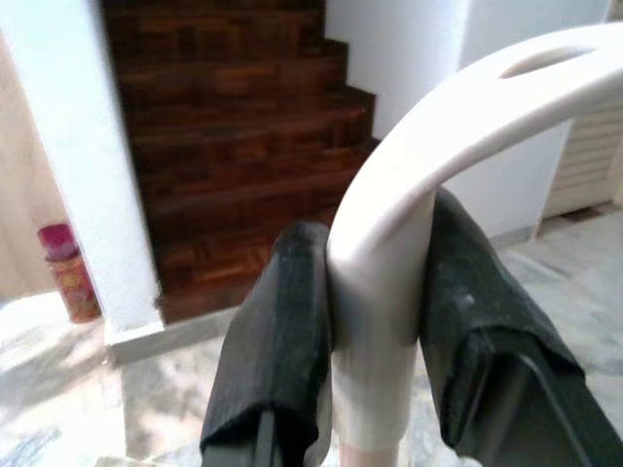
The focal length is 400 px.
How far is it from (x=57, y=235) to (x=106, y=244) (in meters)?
0.308

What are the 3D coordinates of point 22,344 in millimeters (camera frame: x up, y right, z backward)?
(-328, -821, -1124)

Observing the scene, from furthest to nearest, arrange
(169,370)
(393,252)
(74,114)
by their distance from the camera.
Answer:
(169,370), (74,114), (393,252)

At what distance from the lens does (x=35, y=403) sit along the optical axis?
3.143ft

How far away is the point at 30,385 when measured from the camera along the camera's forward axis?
3.291 feet

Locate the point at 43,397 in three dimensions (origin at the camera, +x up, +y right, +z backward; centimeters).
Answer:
(-41.3, -66.0, -97.4)

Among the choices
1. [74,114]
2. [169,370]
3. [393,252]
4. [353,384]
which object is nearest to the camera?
[393,252]

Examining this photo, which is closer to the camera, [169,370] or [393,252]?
[393,252]

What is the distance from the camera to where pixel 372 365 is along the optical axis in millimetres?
86

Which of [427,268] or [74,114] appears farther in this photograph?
[74,114]

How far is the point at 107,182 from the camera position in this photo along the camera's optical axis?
0.839 meters

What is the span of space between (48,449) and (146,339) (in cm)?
29.5

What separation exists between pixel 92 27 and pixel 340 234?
0.862 metres

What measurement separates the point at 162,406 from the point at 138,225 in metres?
0.438

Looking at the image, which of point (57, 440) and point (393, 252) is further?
point (57, 440)

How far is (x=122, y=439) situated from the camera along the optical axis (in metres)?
0.879

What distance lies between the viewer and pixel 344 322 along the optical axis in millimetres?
79

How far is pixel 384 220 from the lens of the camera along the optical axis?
2.52 inches

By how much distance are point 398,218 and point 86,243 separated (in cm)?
96.2

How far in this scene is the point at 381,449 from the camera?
4.15 inches

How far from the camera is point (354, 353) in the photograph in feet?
0.275

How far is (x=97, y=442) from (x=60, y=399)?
0.180m

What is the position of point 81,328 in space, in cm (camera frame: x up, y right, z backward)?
(-29.6, -69.0, -118.2)
